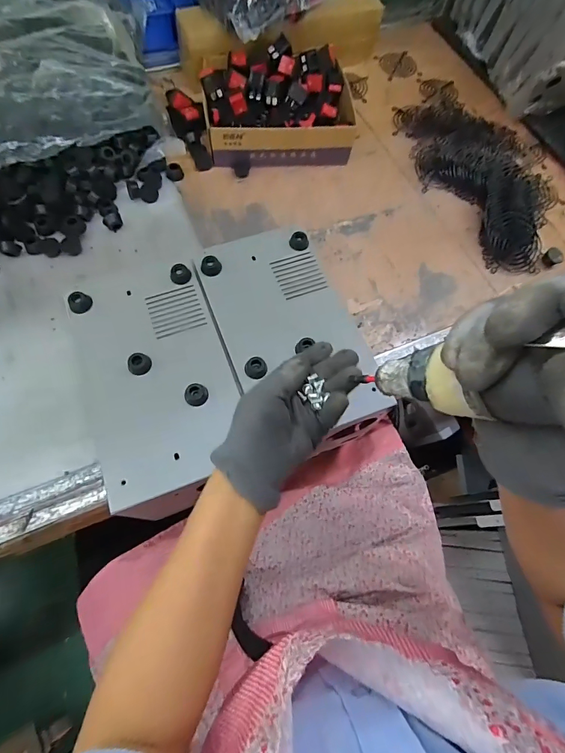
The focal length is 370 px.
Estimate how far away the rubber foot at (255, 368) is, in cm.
41.5
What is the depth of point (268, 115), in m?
0.511
